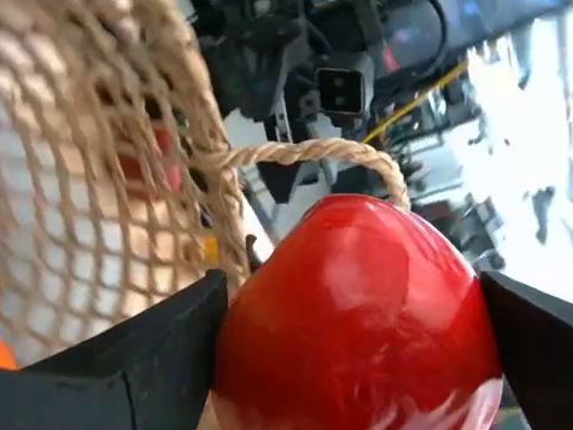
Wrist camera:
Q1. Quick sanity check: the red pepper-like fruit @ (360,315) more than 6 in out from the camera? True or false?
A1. false

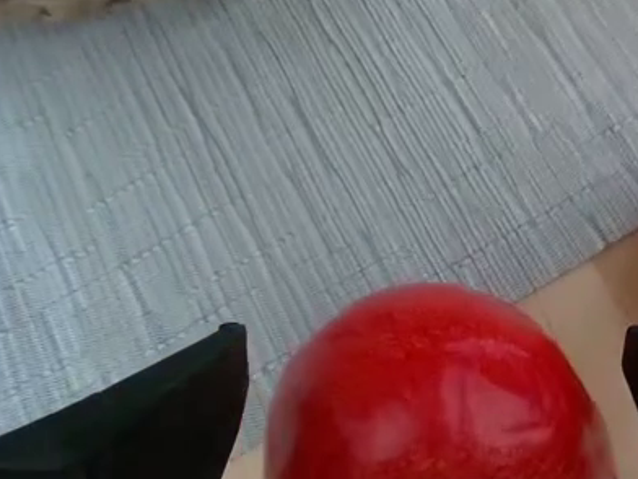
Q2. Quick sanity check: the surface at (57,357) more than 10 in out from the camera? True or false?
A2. false

